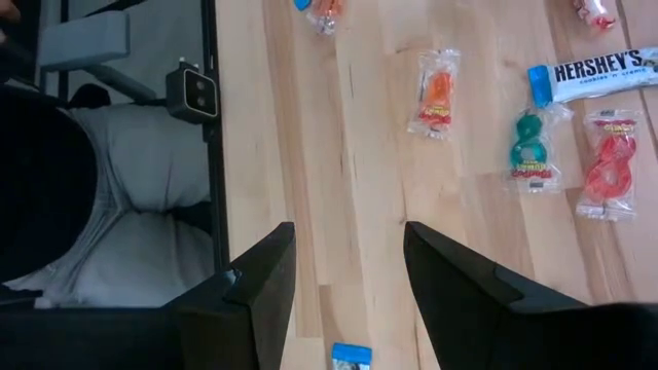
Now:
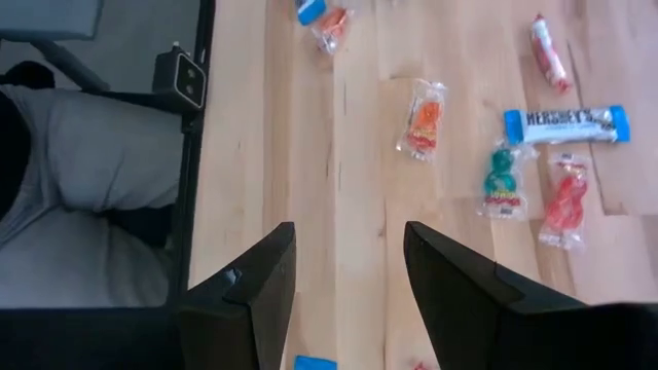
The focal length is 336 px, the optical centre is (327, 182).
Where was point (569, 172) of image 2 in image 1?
[611, 131]
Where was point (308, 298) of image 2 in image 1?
[338, 288]
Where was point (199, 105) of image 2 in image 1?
[214, 113]
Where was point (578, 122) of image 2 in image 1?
[622, 69]
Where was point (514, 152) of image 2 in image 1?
[542, 116]
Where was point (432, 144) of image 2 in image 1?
[446, 120]
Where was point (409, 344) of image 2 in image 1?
hidden
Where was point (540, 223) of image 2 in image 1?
[577, 194]
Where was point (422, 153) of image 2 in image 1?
[436, 131]
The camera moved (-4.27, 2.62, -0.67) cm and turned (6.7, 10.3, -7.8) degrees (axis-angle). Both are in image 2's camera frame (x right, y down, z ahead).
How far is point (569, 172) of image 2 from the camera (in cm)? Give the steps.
Match in image 1: (611, 131)
Lens distortion: small
Without the rotation = (611, 131) rotated by (-6.7, -10.3, 7.8) degrees = (521, 205)
Shift in x = 521 - 569 = -48 px
Pixels from centre = 521 - 327 = 194 px
Depth = (focal length · move right - pixels from centre · move ahead) / shift = (336 · (-4.27) - 194 · (-0.67)) / (-48) = (-1434.72 - (-129.98)) / (-48) = -1304.74 / (-48) = 27.2 cm
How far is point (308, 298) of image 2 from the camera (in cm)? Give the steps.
Match in image 1: (338, 288)
Lens distortion: small
Without the rotation = (338, 288) rotated by (-6.7, -10.3, 7.8) degrees = (258, 331)
Shift in x = 258 - 308 = -50 px
Pixels from centre = 258 - 327 = -69 px
Depth = (focal length · move right - pixels from centre · move ahead) / shift = (336 · (-4.27) - (-69) · (-0.67)) / (-50) = (-1434.72 - 46.23) / (-50) = -1480.95 / (-50) = 29.6 cm
